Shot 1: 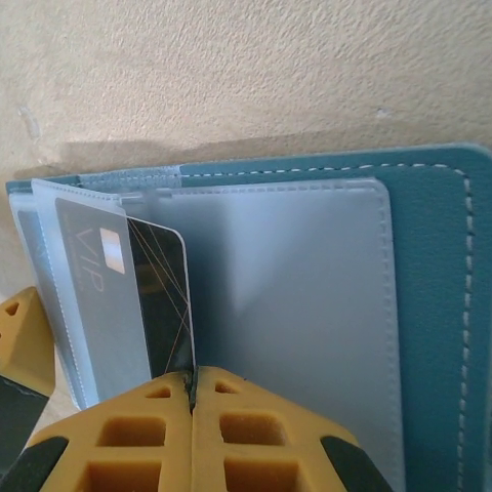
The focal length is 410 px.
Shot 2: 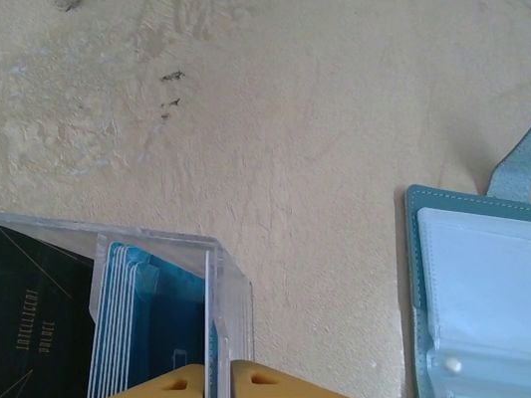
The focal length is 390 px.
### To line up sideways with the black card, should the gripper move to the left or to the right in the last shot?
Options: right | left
left

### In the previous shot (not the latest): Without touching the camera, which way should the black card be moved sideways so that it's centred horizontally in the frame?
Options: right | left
right

